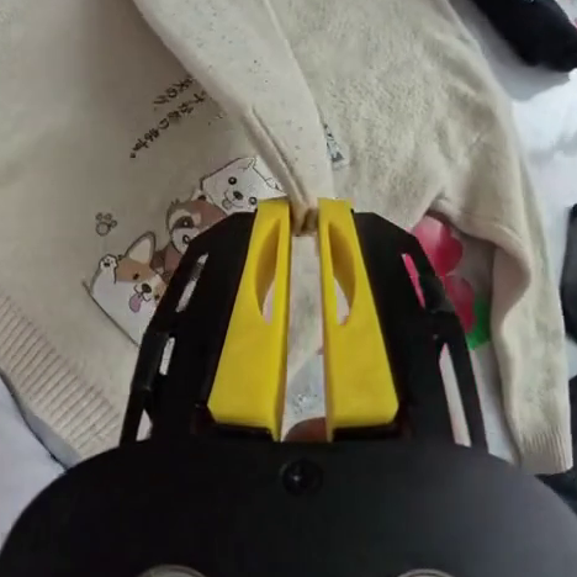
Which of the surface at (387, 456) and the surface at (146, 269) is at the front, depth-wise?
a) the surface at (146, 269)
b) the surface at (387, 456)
b) the surface at (387, 456)
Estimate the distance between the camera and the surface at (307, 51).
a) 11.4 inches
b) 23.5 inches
a) 11.4 inches
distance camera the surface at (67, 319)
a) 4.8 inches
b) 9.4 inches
b) 9.4 inches
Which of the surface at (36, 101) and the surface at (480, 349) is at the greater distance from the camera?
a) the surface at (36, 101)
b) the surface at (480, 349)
b) the surface at (480, 349)
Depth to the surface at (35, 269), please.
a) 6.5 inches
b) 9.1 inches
b) 9.1 inches
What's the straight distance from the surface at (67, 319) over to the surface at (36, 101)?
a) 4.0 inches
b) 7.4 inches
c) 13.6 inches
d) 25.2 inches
b) 7.4 inches
